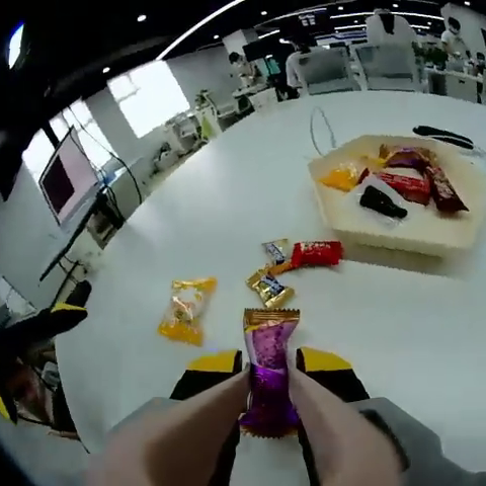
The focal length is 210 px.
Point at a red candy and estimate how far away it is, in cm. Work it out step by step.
Location: (310, 253)
Edge pixels: (292, 255), (342, 251)
Size in the image = √((342 − 292)² + (255 − 251)²) = 50 px
True size ≈ 4.5 cm
Depth = focal length × true size / size in the image = 210 × 4.5 / 50 = 18.9 cm
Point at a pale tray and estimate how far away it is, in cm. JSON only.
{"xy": [429, 233], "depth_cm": 15.3}
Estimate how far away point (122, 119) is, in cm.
313.1
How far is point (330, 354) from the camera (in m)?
0.092
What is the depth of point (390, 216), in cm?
17.8
